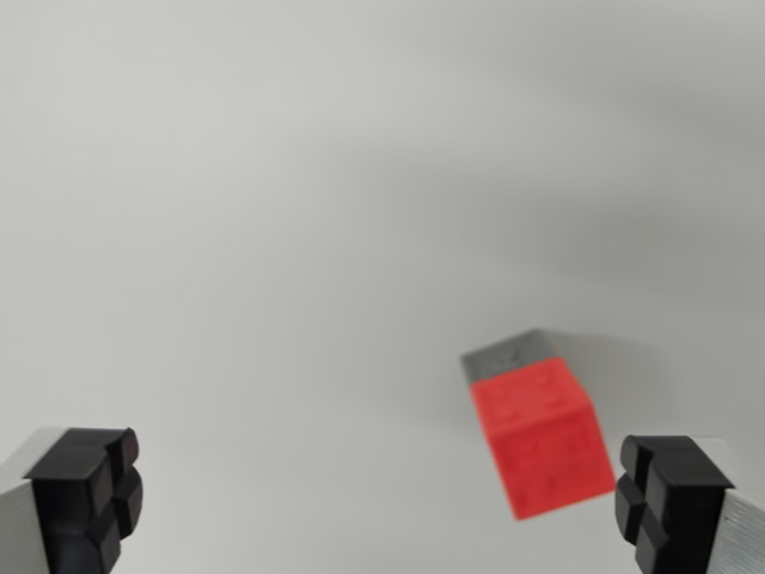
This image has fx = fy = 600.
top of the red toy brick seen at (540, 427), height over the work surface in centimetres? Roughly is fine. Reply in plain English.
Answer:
Measured up from the work surface, the highest point of the red toy brick seen at (540, 427) is at 11 centimeters.
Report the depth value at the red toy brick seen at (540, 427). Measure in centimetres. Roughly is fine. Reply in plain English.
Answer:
Relative to the camera, the red toy brick seen at (540, 427) sits at a depth of 30 centimeters.
